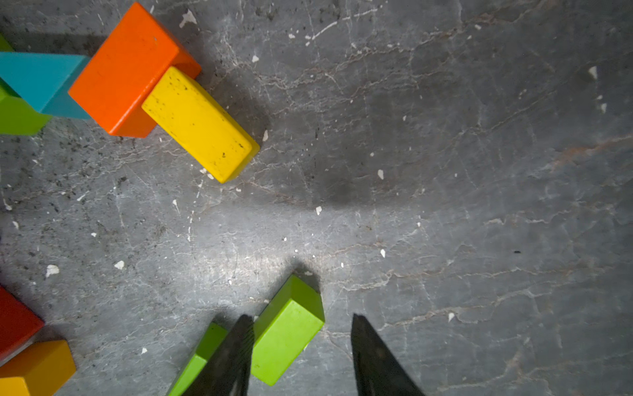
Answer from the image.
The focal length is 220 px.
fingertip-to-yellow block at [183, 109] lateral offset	left: 6.9 cm
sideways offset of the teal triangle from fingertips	left: 14.0 cm
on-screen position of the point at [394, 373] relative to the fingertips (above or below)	below
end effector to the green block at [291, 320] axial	3.5 cm
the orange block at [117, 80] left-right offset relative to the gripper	left: 10.1 cm
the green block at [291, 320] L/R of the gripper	left
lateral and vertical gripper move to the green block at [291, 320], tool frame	left: 1.1 cm / down: 4.5 cm
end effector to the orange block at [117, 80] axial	6.7 cm
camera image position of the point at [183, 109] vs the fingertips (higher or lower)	higher
